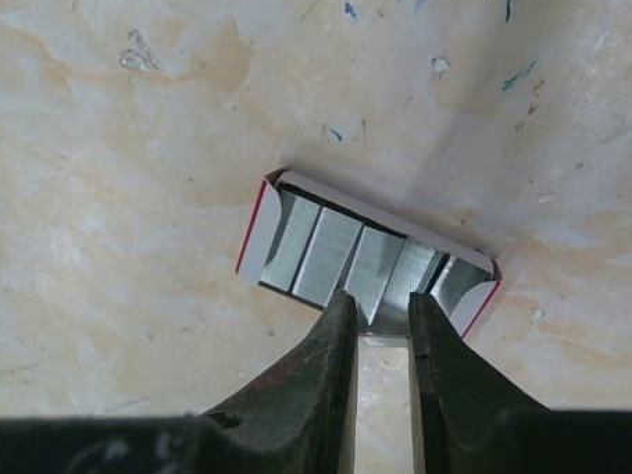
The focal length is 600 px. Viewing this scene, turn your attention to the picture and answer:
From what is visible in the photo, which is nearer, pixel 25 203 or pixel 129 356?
pixel 25 203

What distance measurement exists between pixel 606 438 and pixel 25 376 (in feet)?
0.94

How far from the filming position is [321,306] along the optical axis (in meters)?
0.19

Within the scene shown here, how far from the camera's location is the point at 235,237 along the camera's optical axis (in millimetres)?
198

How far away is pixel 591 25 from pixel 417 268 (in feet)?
0.26

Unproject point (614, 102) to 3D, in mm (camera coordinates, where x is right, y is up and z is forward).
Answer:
(73, 33, 137)

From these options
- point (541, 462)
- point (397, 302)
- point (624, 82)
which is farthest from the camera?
point (397, 302)

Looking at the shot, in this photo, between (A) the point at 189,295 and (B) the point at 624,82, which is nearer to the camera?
(B) the point at 624,82

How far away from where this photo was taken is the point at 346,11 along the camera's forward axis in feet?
0.48

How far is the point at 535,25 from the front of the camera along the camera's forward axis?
0.13 meters

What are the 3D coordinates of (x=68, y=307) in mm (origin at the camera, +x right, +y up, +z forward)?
(-92, -26, 243)

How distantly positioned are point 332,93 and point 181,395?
0.15 m

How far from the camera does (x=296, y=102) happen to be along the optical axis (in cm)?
16.4

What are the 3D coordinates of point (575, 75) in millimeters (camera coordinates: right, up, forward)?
(63, 39, 137)

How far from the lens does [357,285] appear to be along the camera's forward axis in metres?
0.18

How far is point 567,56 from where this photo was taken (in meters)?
0.13

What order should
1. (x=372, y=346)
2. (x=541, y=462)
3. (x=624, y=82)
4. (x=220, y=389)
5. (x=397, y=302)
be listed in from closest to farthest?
1. (x=541, y=462)
2. (x=624, y=82)
3. (x=397, y=302)
4. (x=372, y=346)
5. (x=220, y=389)

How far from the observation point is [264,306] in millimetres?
213

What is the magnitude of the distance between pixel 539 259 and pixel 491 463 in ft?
0.46

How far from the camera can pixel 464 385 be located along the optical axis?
0.09 meters

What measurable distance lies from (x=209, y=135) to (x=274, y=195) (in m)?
0.03

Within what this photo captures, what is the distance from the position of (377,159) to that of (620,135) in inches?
2.54

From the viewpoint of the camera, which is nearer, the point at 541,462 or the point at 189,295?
the point at 541,462
